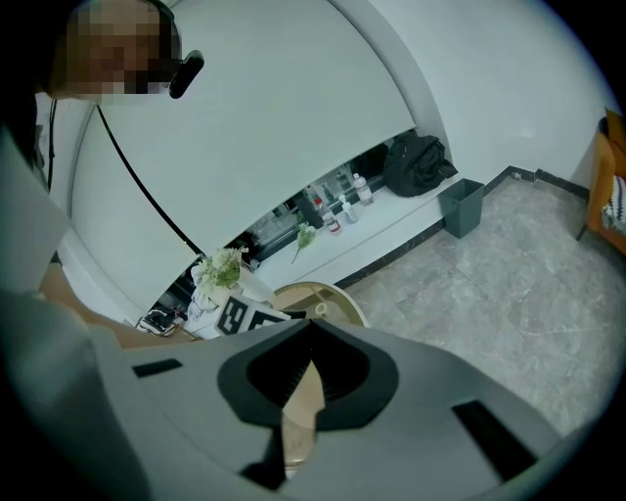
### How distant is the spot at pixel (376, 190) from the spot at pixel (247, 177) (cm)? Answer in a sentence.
It's about 86.3 cm.

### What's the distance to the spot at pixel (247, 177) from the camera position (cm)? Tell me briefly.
Approximately 76.5 cm.

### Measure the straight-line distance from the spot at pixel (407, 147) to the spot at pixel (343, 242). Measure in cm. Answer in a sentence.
I'd say 62.4 cm.

